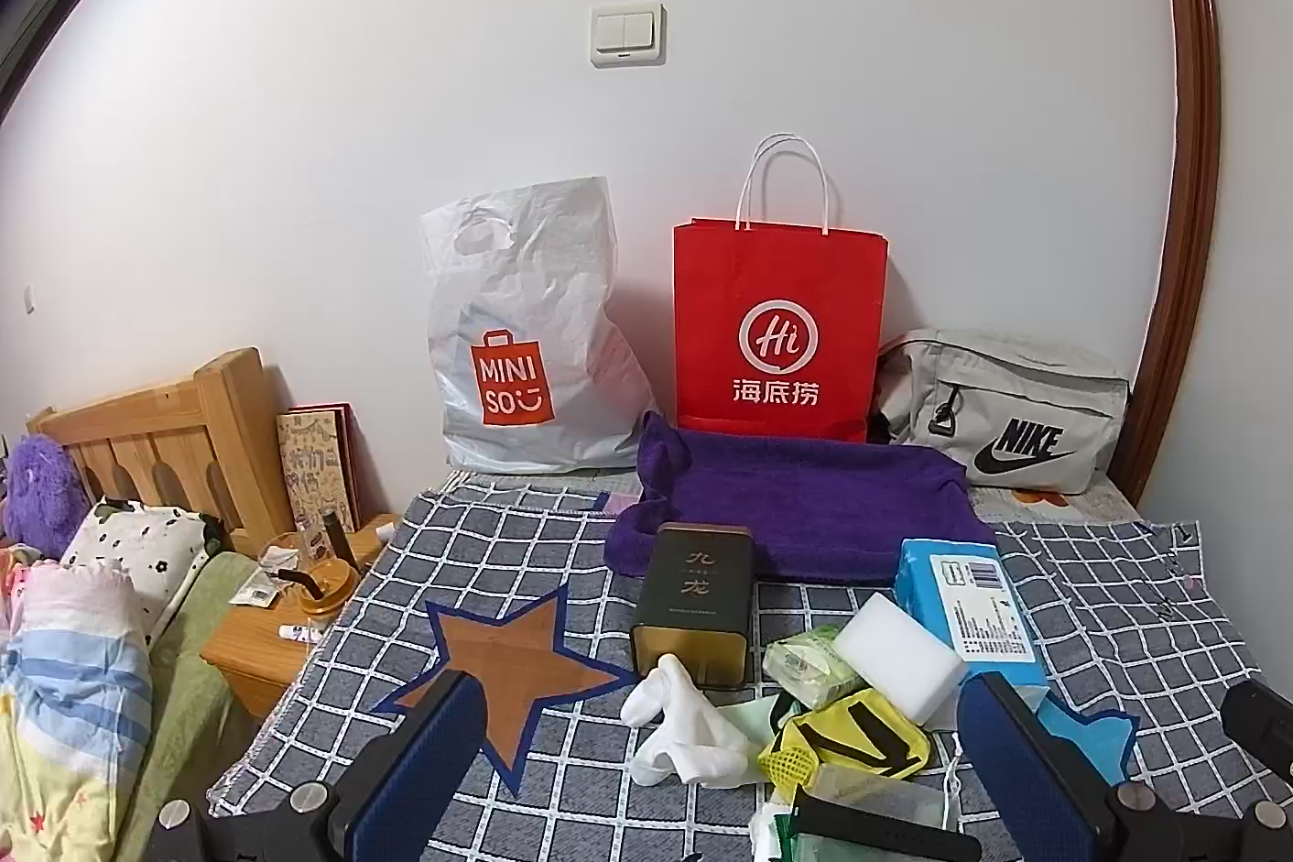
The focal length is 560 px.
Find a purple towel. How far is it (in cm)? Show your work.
Pixel: (807, 501)
Edge pixels: (640, 497), (994, 537)
Apparent span = √((994 - 640)² + (537 - 497)²) = 356 px
True span ≈ 35.2 cm
Distance = focal length · true span / apparent span = 560 · 35.2 / 356 = 55.4 cm
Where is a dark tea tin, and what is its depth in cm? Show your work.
Pixel: (695, 602)
Edge pixels: (638, 602), (751, 608)
Apparent span = √((751 - 638)² + (608 - 602)²) = 113 px
True span ≈ 7.8 cm
Distance = focal length · true span / apparent span = 560 · 7.8 / 113 = 38.7 cm
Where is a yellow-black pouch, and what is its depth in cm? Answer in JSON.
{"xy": [851, 741], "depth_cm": 34.2}
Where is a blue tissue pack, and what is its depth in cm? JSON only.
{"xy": [976, 613], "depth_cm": 38.4}
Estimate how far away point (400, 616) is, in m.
0.42
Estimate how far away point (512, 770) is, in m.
0.32
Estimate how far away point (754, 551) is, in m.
0.44
